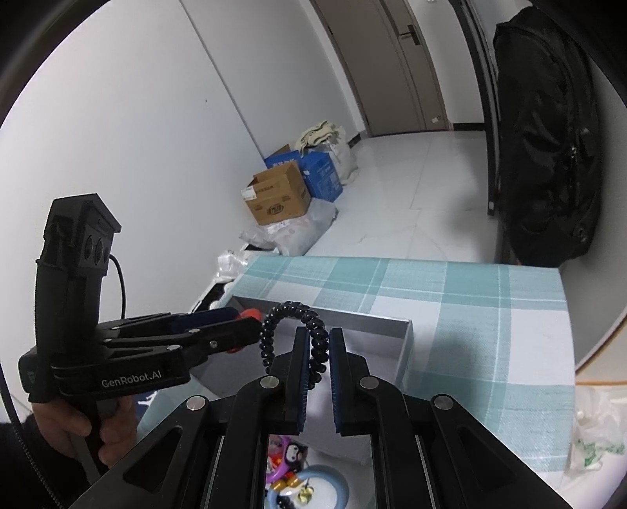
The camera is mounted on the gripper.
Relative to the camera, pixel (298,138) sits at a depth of 144 centimetres.
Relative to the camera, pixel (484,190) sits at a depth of 95 centimetres.
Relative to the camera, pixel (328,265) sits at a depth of 32 centimetres.
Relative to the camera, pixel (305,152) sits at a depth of 127 centimetres.
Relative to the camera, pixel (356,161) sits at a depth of 173 centimetres.
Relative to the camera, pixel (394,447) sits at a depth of 5 centimetres.
